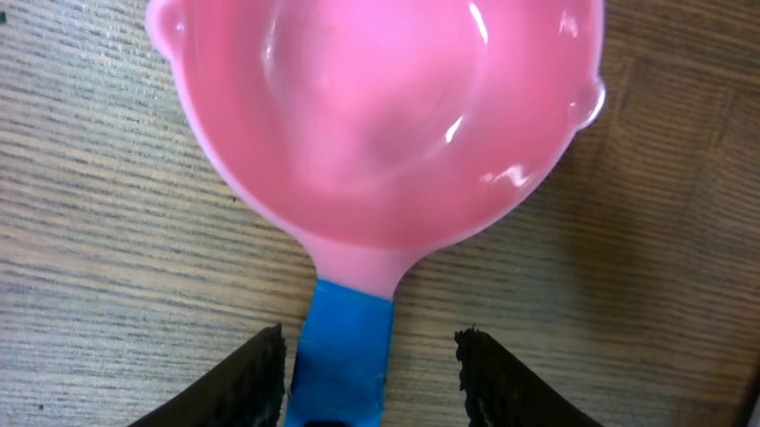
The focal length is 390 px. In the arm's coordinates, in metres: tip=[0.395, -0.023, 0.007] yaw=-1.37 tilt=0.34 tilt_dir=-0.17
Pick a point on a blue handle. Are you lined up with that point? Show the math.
Blue handle: at (344, 344)
Where the gripper would land: (376, 350)
Gap right in the picture: about -0.008 m
Gap up in the picture: about 0.007 m
Picture right, in the arm's axes = (cos(yaw), sin(yaw)) = (cos(-1.37), sin(-1.37)) = (0.199, -0.980)
Picture up, in the arm's axes = (-sin(yaw), cos(yaw)) = (0.980, 0.199)
Move = gap right * picture right + gap up * picture up = -0.008 * (0.199, -0.980) + 0.007 * (0.980, 0.199) = (0.005, 0.009) m
Goal = tip + move = (0.395, -0.023) + (0.005, 0.009) = (0.400, -0.014) m
Length of the move = sqrt(0.005^2 + 0.009^2) = 0.010 m
Lined up (within 0.02 m)? 0.010 < 0.02, so yes
